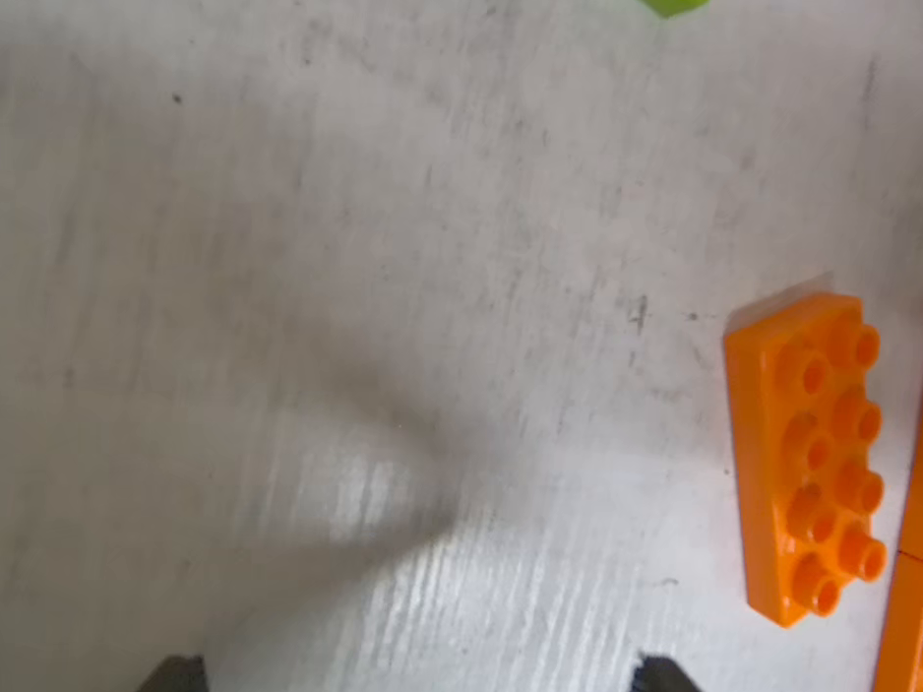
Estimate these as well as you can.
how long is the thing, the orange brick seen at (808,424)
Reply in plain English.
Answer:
In real life, the orange brick seen at (808,424) is about 66 millimeters long.
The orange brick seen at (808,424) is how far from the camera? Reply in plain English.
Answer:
The orange brick seen at (808,424) lies at roughly 138 millimeters from the camera.
